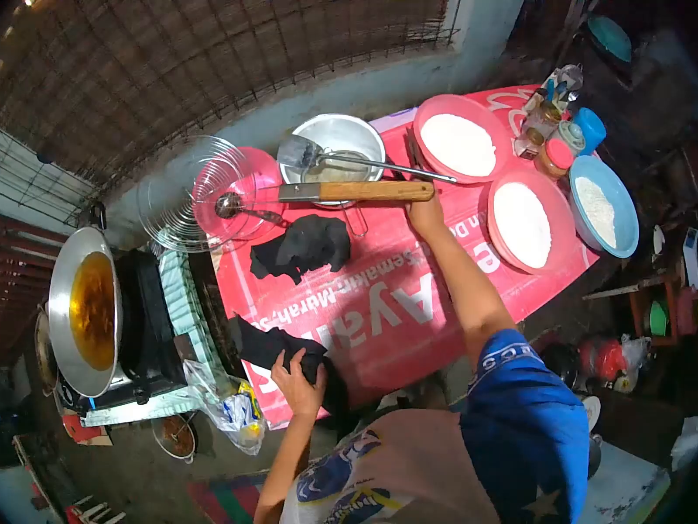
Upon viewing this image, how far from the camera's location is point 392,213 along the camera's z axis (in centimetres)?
58.7

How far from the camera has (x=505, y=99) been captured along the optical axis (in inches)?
24.79

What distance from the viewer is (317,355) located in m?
0.519

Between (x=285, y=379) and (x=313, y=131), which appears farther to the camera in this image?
(x=313, y=131)

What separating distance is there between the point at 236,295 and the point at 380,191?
1.249ft

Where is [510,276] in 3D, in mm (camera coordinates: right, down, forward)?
(367, 32, 531)

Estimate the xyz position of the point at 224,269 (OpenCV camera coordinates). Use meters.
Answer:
(-0.291, 0.018, 0.582)

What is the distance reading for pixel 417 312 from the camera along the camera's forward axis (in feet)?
1.735

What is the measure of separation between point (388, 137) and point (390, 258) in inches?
11.79

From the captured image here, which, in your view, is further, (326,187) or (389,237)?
(389,237)

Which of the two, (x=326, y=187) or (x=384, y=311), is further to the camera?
(x=384, y=311)

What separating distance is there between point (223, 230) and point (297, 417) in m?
0.456

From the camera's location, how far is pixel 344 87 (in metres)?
1.040

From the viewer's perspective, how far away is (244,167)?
0.520m

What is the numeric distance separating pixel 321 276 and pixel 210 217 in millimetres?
327

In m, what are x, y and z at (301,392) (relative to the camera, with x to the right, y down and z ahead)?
(-0.085, 0.242, 0.453)

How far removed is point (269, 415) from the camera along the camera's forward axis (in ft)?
1.617

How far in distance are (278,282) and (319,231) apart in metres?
0.141

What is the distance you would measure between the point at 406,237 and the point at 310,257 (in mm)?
210

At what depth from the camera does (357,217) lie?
0.584 metres

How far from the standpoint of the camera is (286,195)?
1.608ft
